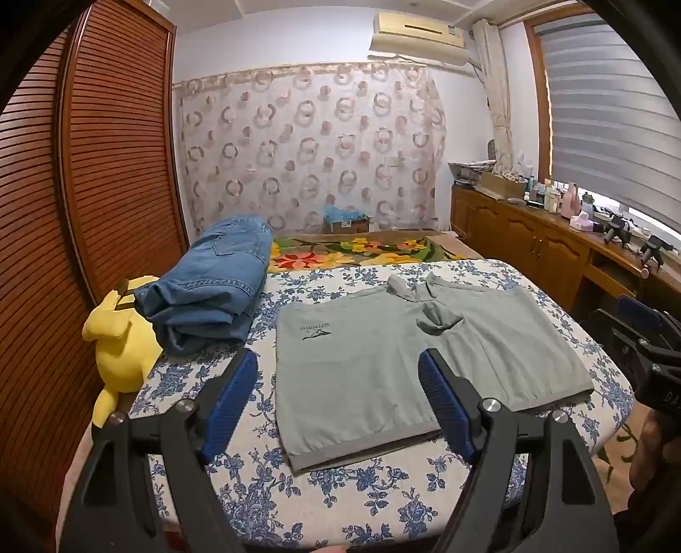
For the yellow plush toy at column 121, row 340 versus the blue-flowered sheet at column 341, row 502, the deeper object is the yellow plush toy.
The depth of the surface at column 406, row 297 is 426 mm.
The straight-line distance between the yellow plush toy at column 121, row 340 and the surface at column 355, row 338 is 505 mm.
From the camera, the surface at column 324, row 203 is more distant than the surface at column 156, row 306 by 1830 mm.
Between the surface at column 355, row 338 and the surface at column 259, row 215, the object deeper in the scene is the surface at column 259, row 215.
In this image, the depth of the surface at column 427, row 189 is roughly 2094 mm.
